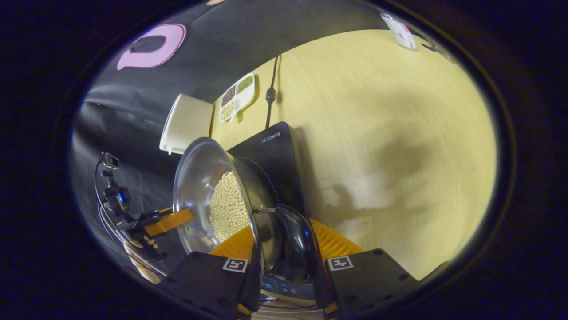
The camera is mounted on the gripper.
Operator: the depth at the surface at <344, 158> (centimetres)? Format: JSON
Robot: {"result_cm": 19.5}
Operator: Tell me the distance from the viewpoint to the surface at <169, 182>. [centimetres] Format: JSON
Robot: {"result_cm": 54.0}
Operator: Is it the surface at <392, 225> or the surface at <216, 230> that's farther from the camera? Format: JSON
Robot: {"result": "surface at <216, 230>"}
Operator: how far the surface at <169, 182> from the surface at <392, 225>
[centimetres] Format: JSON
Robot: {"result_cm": 83.4}
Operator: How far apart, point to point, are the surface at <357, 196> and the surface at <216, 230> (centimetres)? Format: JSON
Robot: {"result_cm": 27.2}
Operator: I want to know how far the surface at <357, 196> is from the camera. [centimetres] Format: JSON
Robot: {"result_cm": 17.4}
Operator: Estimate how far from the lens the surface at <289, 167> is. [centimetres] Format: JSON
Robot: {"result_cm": 18.8}
